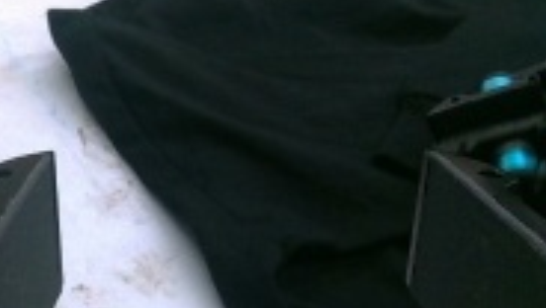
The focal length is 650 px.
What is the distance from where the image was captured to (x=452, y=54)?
1.096 feet

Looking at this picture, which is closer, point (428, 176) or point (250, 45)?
point (428, 176)

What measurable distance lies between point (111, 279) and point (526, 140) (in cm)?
14.5

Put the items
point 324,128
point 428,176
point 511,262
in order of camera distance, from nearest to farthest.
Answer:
point 511,262, point 428,176, point 324,128

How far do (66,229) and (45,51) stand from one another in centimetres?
11.9

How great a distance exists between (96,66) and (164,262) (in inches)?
3.77

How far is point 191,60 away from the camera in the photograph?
0.917ft

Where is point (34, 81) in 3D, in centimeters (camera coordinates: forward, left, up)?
(27.9, 10.7, 3.3)

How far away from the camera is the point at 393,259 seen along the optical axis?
8.65 inches

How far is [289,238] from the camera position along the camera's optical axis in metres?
0.208

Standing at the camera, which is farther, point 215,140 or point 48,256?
point 215,140

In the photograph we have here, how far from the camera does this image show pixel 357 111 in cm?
28.6

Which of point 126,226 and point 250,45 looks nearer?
point 126,226

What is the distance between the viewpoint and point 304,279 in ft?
0.669

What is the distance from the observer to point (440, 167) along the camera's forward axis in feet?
0.344

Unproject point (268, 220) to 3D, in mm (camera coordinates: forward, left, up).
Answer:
(214, 2, -22)

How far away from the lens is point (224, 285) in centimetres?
19.9

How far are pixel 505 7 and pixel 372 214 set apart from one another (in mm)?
214

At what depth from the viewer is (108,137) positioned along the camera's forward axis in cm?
25.6

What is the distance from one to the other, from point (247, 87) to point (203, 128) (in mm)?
44

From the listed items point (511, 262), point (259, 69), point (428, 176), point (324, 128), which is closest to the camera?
point (511, 262)

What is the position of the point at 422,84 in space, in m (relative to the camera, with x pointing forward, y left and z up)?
(0.308, -0.067, 0.031)
